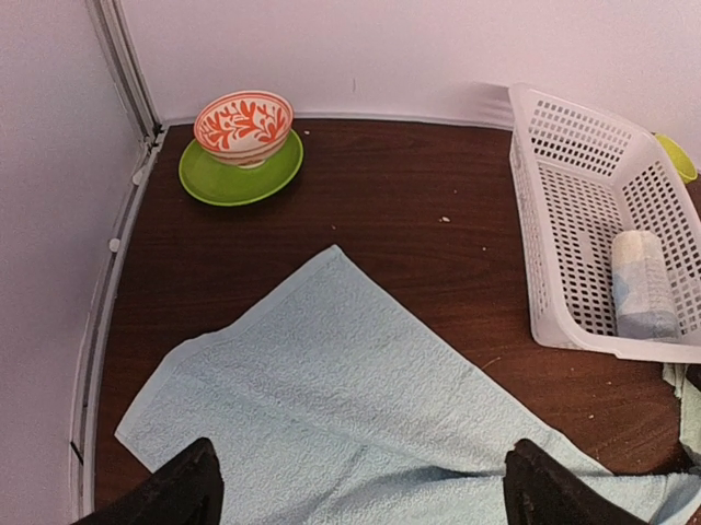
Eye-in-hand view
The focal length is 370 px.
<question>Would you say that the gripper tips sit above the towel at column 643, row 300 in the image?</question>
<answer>no</answer>
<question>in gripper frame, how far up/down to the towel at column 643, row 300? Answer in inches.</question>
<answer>down: 2.9 inches</answer>
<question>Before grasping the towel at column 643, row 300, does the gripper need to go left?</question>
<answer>no</answer>
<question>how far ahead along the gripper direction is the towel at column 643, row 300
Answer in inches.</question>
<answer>approximately 8.7 inches</answer>
